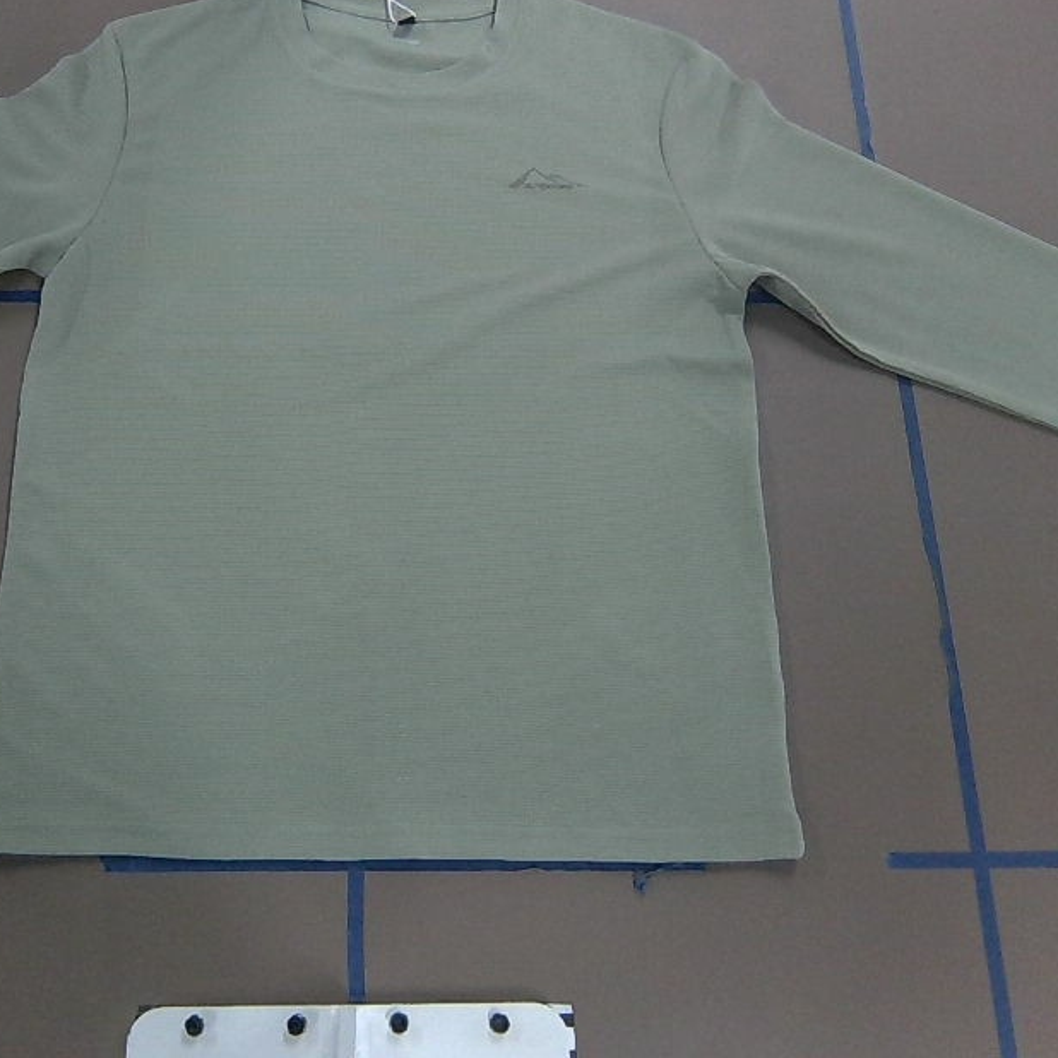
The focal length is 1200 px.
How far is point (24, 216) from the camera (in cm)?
91.3
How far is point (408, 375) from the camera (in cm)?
87.2
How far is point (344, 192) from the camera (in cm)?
92.6
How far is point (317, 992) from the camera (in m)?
0.730
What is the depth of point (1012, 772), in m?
0.785
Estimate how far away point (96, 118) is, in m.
0.945
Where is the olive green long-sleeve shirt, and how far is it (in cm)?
(384, 478), 85.0 cm
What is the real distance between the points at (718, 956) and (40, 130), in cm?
76.4
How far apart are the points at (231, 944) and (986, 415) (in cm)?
63.5
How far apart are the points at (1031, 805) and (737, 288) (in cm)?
40.0
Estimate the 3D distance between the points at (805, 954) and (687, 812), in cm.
10.7
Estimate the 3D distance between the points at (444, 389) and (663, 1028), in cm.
43.7
